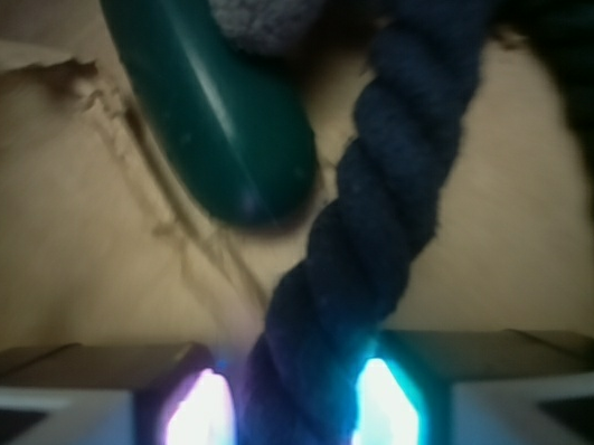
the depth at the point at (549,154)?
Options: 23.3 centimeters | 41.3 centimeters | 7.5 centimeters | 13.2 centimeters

7.5 centimeters

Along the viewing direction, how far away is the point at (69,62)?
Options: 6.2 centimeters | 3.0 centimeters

6.2 centimeters

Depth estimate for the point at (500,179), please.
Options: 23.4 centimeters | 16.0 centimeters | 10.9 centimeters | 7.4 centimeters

7.4 centimeters

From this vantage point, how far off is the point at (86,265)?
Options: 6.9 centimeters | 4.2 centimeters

6.9 centimeters

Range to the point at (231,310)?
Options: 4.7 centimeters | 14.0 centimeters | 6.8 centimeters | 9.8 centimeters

6.8 centimeters

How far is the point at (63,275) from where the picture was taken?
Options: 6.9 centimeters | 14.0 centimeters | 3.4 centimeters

6.9 centimeters

